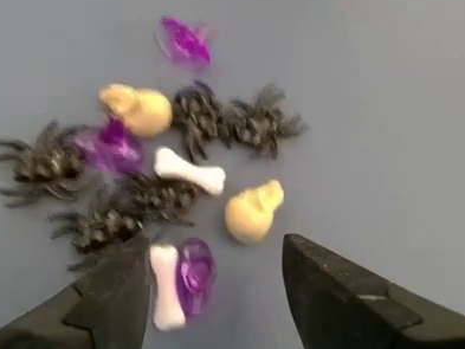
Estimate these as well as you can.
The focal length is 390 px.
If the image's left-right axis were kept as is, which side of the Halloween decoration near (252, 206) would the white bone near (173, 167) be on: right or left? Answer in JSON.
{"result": "left"}
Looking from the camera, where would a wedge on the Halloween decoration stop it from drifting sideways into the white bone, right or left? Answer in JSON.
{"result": "left"}
